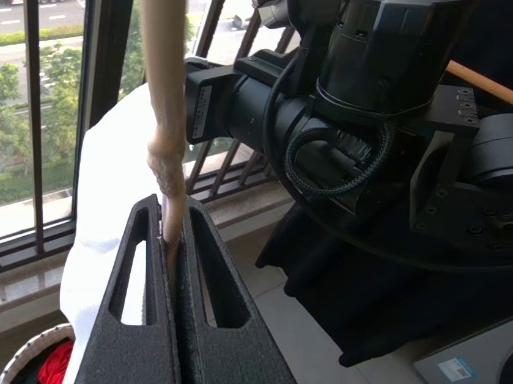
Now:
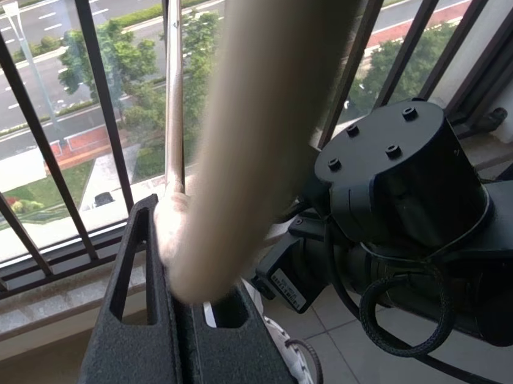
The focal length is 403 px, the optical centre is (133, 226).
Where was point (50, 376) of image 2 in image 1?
out of view
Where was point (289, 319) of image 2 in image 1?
hidden
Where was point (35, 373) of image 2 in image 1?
out of view
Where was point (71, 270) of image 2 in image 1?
out of view
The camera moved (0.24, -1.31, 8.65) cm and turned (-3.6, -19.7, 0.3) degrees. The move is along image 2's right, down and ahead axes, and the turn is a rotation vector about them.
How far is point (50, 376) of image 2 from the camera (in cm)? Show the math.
Same point in image 1: out of view, so can't triangulate
Depth by eye ≈ 126.0 cm
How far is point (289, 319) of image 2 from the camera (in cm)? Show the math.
Same point in image 1: hidden, so can't triangulate
Depth by eye ≈ 133.8 cm
